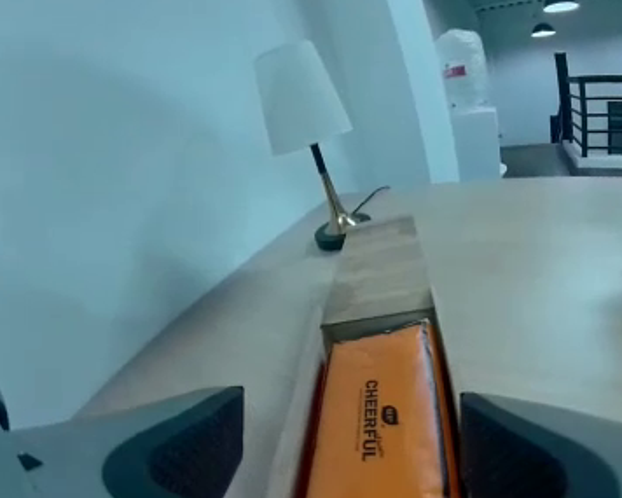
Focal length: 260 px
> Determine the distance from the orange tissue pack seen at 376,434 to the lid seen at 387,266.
Just about 186 mm.
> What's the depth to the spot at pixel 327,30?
The depth is 883 mm.
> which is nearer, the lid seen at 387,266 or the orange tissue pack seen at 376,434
The orange tissue pack sits closer.
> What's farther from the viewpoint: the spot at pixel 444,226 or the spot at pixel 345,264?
My answer is the spot at pixel 444,226.
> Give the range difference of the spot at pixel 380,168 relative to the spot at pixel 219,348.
Around 666 mm, I think.
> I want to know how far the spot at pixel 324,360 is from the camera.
The depth is 214 mm.
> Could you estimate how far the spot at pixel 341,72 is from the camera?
Depth: 952 mm.
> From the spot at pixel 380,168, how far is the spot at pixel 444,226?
I'd say 685 mm.
